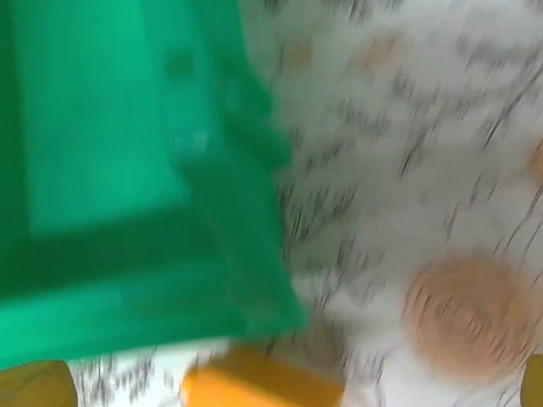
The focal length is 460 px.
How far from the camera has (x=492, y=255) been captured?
0.445ft

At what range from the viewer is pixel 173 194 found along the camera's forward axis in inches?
6.57

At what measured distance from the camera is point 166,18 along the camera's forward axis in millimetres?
88

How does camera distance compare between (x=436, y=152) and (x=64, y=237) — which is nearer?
(x=436, y=152)

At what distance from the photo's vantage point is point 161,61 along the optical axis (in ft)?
0.28

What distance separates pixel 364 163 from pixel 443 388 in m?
0.07

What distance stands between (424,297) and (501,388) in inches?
1.34

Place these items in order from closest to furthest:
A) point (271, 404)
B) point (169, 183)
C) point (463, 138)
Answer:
point (271, 404) < point (463, 138) < point (169, 183)

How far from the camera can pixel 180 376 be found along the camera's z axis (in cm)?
16.2

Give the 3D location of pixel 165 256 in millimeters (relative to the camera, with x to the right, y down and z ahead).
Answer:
(-38, 19, 165)

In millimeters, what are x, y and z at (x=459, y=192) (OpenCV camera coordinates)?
(59, -3, 140)

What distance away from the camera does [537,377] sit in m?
0.09

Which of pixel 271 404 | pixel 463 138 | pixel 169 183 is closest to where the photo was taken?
pixel 271 404

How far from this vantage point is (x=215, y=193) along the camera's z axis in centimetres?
9.0

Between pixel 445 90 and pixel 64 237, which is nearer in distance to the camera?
pixel 445 90

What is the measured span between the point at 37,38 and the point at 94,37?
2.8 cm

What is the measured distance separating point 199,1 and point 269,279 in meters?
0.06

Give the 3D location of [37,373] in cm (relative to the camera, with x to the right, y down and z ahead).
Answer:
(-4.3, 3.1, 8.5)

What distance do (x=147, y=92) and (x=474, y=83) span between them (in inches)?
4.62

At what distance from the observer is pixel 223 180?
0.09m

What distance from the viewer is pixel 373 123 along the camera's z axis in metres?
0.15

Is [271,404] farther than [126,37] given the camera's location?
No

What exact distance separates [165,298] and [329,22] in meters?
0.11
